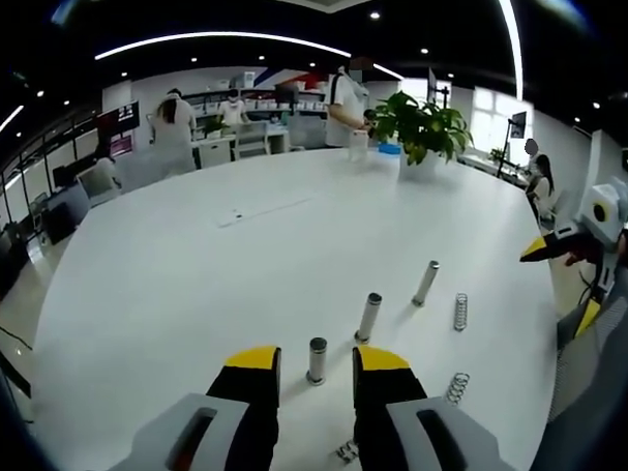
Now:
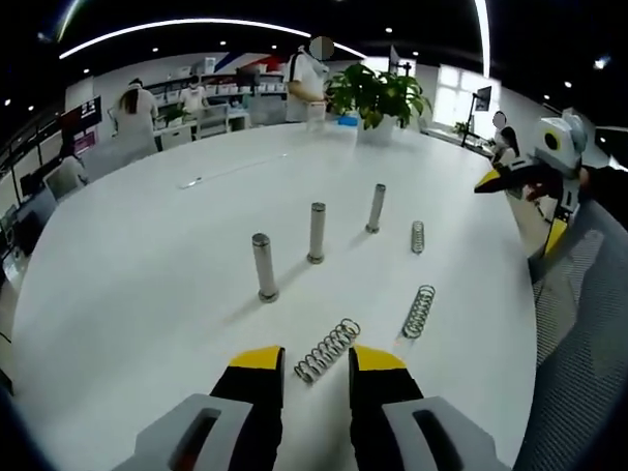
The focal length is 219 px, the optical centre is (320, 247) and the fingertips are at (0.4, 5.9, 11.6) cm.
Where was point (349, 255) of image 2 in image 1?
[395, 333]
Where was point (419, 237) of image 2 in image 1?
[462, 311]
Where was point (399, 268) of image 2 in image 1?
[440, 350]
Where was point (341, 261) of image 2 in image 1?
[387, 341]
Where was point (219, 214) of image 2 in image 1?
[262, 268]
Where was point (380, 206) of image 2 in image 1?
[430, 282]
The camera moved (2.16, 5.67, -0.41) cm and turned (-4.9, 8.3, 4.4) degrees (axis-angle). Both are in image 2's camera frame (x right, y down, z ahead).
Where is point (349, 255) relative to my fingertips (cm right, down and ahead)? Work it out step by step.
Match in image 1: (395, 333)
Lens distortion: too large to triangulate
Depth by eye ≈ 22.3 cm
Right of the camera = (x - centre x) · depth / focal length = (349 - 320) · 22.3 / 219 = 3.0 cm
Down from the camera = (y - centre y) · depth / focal length = (255 - 247) · 22.3 / 219 = 0.8 cm
Offset = (right, down, depth) - fingertips = (3.0, 0.8, 22.3) - (0.4, 5.9, 11.6) = (2.6, -5.1, 10.7) cm
If I closed now, would that point be between the fingertips? no
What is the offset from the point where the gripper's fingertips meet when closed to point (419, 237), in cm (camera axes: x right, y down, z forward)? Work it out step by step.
Match in image 1: (462, 311)
Lens distortion: too large to triangulate
Depth by eye ≈ 24.5 cm
Right of the camera ≈ 11.9 cm
Down from the camera ≈ -1.2 cm
Offset = (right, down, depth) - fingertips = (11.9, -1.2, 24.5) - (0.4, 5.9, 11.6) = (11.5, -7.1, 12.9) cm
If I closed now, would that point be between the fingertips? no
